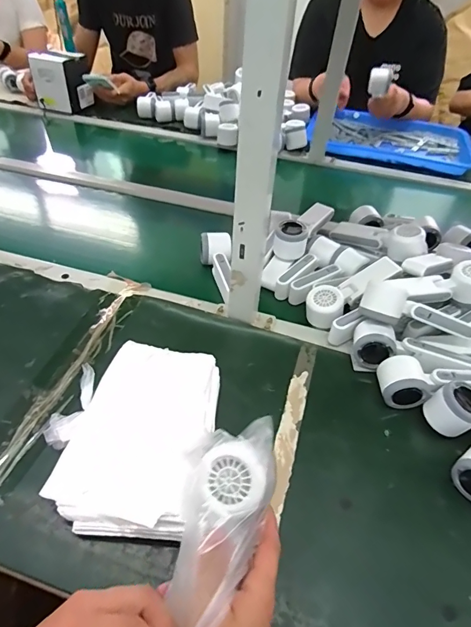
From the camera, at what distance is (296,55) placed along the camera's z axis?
1511 millimetres

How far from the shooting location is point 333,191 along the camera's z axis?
4.581ft

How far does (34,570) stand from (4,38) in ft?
6.292

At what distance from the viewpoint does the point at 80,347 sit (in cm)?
59.4

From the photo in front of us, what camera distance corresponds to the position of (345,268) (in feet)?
2.317

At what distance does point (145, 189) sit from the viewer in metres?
0.972

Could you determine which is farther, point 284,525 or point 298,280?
point 298,280

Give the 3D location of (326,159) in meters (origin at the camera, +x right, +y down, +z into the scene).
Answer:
(0.249, -0.421, 1.125)

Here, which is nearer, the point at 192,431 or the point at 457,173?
the point at 192,431

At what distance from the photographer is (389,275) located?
2.120ft

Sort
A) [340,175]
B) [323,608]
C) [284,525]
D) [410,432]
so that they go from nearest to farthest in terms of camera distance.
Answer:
[323,608]
[284,525]
[410,432]
[340,175]

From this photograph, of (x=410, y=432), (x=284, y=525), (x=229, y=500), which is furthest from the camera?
(x=410, y=432)

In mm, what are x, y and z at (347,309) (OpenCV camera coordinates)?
(178, -5, 640)

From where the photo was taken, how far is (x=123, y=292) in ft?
2.239

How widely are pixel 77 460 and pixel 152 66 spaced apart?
1544 millimetres

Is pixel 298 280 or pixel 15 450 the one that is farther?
pixel 298 280

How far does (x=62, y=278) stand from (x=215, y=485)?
0.532 metres

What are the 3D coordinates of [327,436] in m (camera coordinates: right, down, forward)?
(0.118, 0.160, 0.509)

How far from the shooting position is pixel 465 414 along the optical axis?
493 mm

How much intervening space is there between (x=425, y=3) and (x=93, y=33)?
1.136 metres

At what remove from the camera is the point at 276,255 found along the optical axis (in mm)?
740

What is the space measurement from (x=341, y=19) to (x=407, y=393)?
853 mm

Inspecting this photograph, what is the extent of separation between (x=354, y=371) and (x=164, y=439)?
29.9cm
